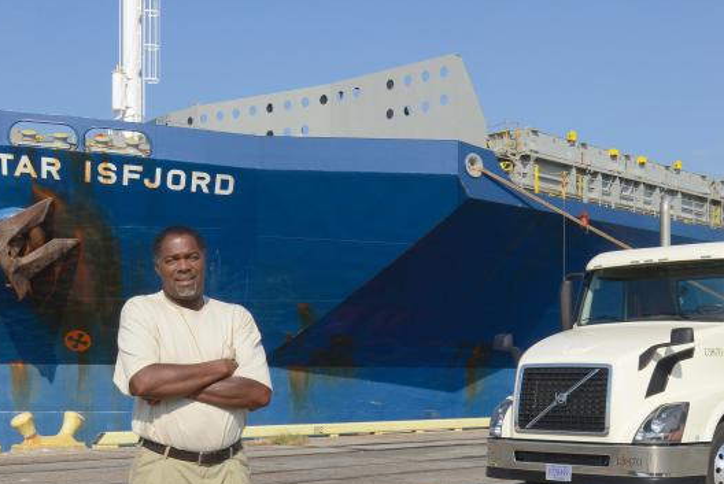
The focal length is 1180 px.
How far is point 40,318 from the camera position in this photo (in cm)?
2099

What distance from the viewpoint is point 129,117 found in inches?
1050

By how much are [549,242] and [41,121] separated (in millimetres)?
10483

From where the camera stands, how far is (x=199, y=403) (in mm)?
4263

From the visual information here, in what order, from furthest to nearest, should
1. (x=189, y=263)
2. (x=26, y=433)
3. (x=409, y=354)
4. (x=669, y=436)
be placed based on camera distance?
(x=409, y=354) → (x=26, y=433) → (x=669, y=436) → (x=189, y=263)

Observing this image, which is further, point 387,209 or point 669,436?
point 387,209

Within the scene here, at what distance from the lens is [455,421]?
24.8 meters

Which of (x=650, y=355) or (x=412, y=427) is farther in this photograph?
(x=412, y=427)

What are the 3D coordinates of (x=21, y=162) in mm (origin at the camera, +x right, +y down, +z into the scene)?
(-5605, -1303, 19882)

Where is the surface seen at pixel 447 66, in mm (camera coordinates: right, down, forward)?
(1785, -3631, 24454)

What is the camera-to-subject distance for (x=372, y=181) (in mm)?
21403

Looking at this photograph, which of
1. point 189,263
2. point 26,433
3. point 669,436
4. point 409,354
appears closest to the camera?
point 189,263

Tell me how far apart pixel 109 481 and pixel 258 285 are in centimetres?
803

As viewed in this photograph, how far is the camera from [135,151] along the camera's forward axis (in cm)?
2048

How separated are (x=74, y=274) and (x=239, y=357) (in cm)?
1706

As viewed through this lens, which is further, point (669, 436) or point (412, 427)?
point (412, 427)

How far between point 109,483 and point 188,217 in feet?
25.2

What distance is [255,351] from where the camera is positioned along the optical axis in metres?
4.50

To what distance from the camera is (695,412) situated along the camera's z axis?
415 inches

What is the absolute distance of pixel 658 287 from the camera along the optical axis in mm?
12024

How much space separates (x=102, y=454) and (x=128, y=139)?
5.42 m

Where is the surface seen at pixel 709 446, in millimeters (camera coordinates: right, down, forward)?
(3206, 1885, 10640)

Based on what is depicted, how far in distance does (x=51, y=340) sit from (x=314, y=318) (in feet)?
15.8
